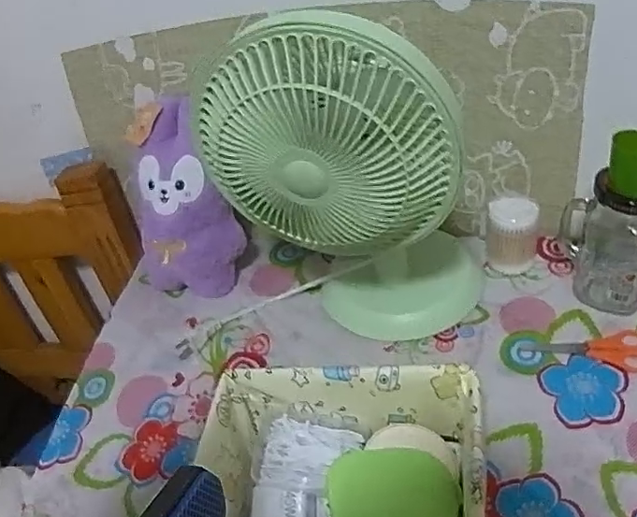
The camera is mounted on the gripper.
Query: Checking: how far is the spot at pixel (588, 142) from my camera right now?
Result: 57.9 centimeters
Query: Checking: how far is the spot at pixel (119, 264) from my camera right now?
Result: 75.5 centimeters
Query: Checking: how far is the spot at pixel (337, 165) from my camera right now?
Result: 40.3 centimeters
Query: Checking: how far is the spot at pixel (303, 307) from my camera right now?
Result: 63.1 centimeters
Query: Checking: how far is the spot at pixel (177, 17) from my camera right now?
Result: 58.3 centimeters
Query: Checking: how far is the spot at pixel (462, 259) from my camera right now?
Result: 61.3 centimeters
